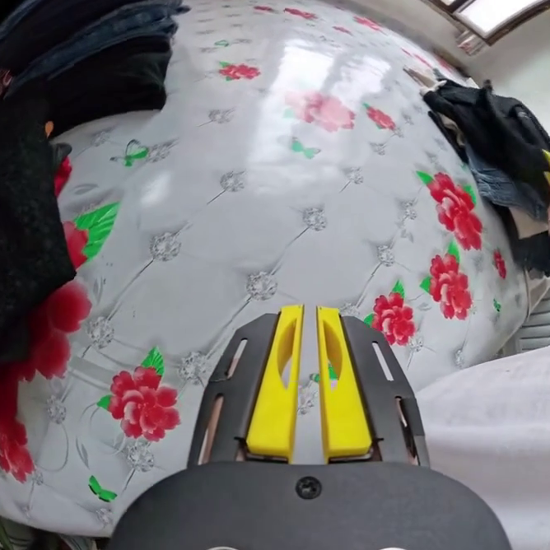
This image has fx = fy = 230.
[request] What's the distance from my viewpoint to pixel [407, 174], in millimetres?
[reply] Roughly 359mm.
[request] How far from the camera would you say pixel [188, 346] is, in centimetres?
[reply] Roughly 21.5cm.
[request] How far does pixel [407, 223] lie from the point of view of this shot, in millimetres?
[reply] Roughly 323mm.
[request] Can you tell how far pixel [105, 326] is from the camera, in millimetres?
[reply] Roughly 202mm.
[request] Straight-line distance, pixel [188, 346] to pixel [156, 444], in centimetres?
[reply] Roughly 10.7cm.
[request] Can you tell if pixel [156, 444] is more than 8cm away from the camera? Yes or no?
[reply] Yes.
